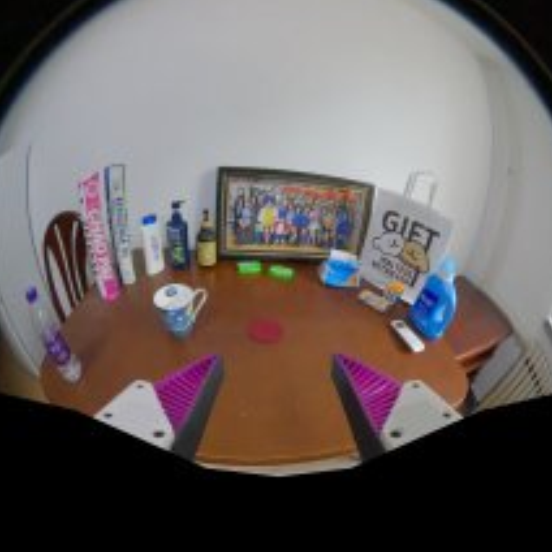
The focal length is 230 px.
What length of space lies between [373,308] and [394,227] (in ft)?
0.931

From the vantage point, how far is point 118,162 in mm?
662

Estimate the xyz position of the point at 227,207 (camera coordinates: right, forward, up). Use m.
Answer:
(-0.175, 0.786, 0.249)

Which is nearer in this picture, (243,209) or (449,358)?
(449,358)

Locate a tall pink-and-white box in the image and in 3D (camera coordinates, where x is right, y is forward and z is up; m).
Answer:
(102, 230), at (-0.485, 0.486, 0.123)

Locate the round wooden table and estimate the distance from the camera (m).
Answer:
(274, 371), 0.461 m

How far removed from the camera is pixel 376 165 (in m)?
0.806

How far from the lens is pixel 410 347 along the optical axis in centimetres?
52.2

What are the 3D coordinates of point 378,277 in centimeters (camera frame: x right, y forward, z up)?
(38.0, 78.4, -0.7)

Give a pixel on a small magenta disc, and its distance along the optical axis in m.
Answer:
(264, 329), 0.566 m

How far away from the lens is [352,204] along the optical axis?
0.834 m

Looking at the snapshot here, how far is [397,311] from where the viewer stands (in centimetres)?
67.9

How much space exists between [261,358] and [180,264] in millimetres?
459

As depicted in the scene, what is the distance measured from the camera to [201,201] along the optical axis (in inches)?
32.05

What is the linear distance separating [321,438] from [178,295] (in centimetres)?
44.1

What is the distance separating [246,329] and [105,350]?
375 mm

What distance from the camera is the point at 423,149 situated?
0.767m

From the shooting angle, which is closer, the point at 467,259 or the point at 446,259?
the point at 446,259

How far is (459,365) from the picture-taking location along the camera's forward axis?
18.04 inches

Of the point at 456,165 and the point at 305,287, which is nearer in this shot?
the point at 305,287
